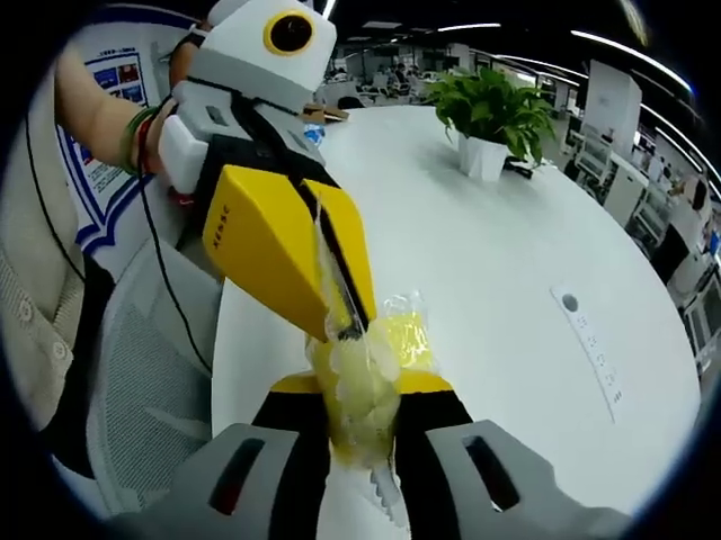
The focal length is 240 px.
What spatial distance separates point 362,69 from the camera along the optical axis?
4.31 meters

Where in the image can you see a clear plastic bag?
(358,388)

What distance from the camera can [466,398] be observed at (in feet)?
0.78

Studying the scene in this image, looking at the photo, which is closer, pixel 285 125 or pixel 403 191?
pixel 285 125

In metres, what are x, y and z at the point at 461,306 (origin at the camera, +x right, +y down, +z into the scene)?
(0.149, 0.062, 0.332)

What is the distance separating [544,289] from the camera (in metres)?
0.33

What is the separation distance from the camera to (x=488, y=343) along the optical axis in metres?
0.29

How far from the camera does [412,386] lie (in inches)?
3.32

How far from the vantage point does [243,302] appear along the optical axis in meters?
0.36

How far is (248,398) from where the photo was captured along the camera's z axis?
0.822 feet

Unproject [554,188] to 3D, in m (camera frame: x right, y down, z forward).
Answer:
(0.668, -0.268, 0.590)

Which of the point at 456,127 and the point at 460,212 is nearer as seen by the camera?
the point at 460,212

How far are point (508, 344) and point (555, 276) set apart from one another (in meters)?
0.21

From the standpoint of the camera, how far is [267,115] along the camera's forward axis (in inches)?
3.67

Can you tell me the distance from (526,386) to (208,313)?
0.50 m

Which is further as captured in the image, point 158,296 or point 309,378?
point 158,296

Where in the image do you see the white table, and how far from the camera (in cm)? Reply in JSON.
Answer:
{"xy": [496, 259], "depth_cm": 39.0}

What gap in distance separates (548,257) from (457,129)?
407 mm

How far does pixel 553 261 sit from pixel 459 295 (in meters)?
0.26
